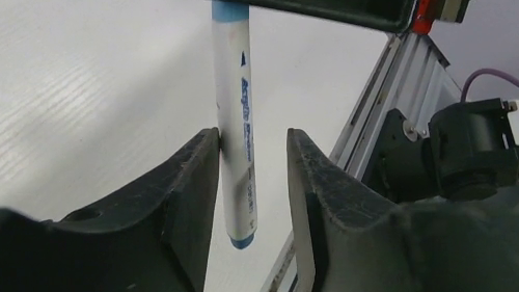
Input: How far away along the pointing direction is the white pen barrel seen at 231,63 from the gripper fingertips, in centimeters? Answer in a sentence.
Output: That'd be 0.9 centimeters.
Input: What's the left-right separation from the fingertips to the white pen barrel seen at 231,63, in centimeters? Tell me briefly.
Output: Close to 0.6 centimeters to the left.
